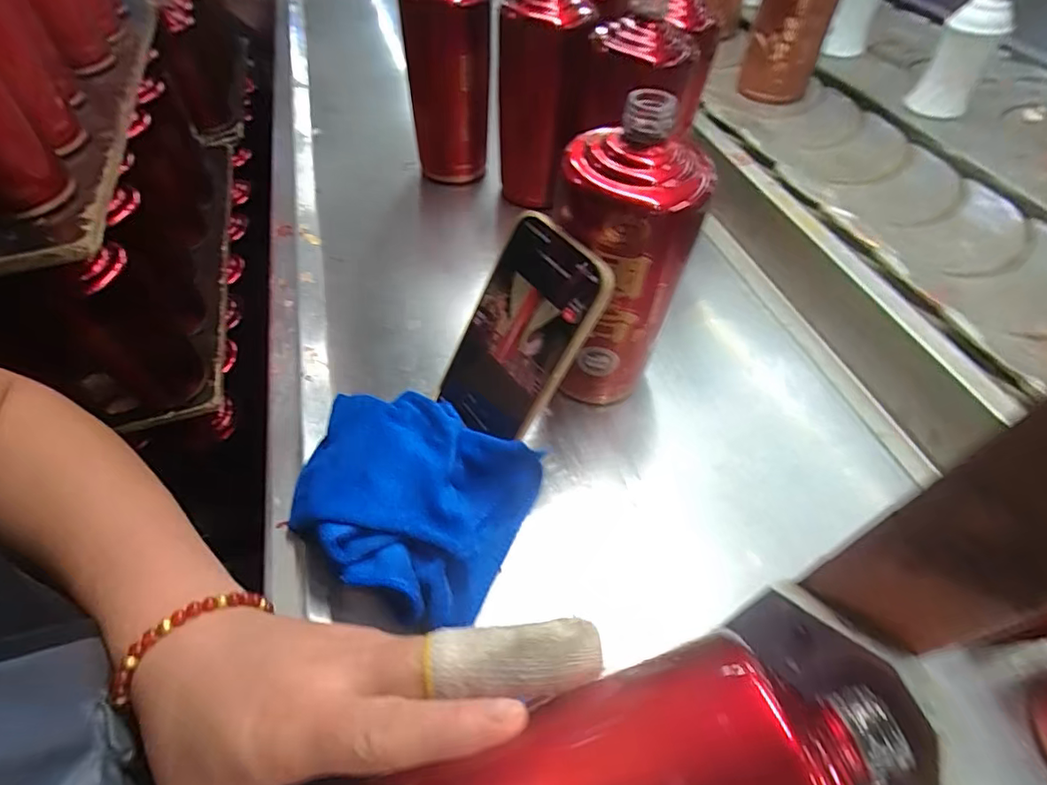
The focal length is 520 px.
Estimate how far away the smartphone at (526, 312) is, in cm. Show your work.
Opposite edges: (572, 237), (476, 430)
Physical size across the line of sight ≈ 13.0 cm
Size in pixels = √((572 − 476)² + (430 − 237)²) = 216 px
Distance from the camera = focal length × physical size / size in pixels = 520 × 13.0 / 216 = 31.3 cm
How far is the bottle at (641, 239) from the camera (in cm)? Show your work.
Opposite edges: (670, 94), (561, 392)
Physical size across the line of sight ≈ 19.9 cm
Size in pixels = √((670 − 561)² + (392 − 94)²) = 317 px
Distance from the camera = focal length × physical size / size in pixels = 520 × 19.9 / 317 = 32.6 cm
